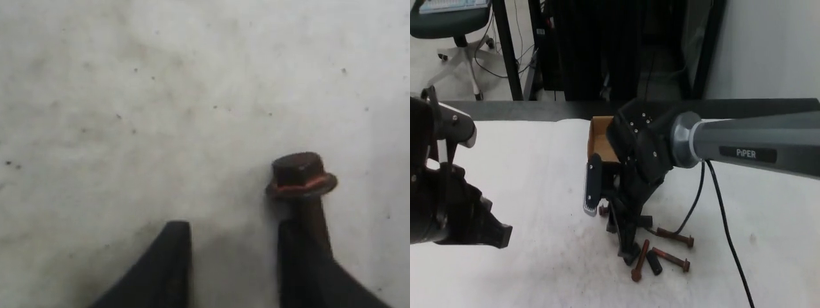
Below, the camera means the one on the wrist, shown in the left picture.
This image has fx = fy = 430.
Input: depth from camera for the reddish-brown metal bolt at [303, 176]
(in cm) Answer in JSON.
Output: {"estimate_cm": 11.5}
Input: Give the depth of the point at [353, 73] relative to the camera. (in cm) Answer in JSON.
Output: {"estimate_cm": 13.3}
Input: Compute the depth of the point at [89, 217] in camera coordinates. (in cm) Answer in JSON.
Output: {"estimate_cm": 12.2}
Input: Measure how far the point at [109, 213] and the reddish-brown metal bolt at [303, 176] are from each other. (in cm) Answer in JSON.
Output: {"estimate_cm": 5.4}
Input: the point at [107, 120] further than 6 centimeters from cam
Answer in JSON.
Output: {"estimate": true}
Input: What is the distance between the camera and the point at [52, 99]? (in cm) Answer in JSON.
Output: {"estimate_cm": 11.9}
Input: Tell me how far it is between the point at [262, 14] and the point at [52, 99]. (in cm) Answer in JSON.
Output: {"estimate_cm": 6.4}
